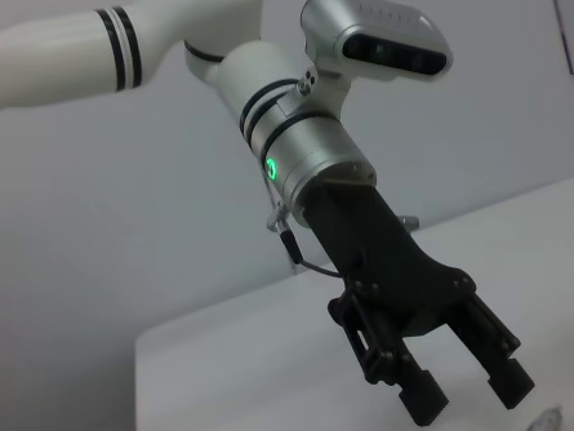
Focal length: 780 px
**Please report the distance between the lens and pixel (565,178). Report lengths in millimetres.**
984 mm

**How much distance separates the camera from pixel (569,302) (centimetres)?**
63.2 cm

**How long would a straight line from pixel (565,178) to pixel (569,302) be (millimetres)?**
392 mm

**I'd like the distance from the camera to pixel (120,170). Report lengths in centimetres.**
89.8 cm

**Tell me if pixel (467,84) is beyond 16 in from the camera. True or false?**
True

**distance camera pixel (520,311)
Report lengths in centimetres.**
64.4 cm

